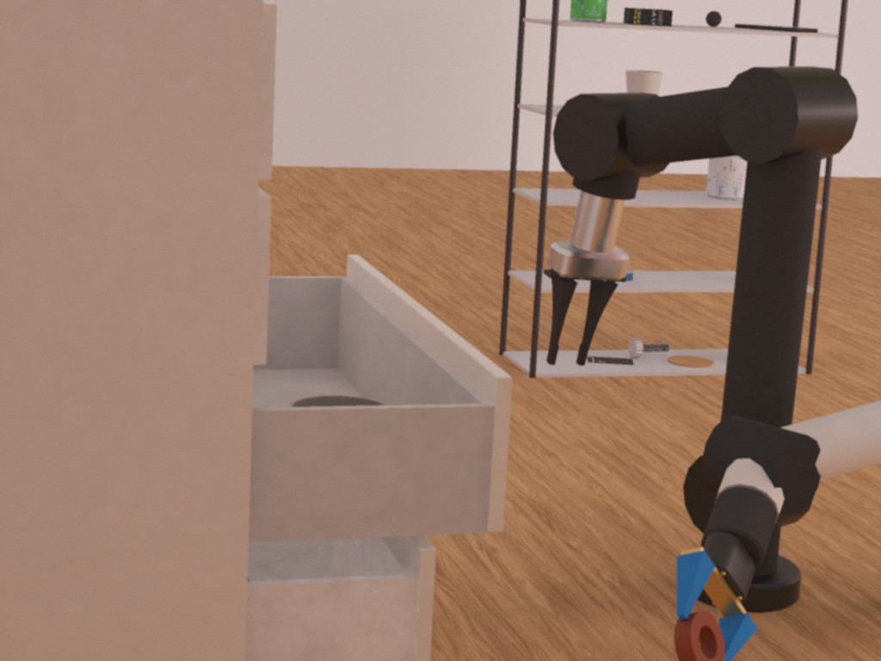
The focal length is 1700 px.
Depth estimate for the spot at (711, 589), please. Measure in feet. 6 ft
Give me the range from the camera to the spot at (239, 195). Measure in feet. 4 ft
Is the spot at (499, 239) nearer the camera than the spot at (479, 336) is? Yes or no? no
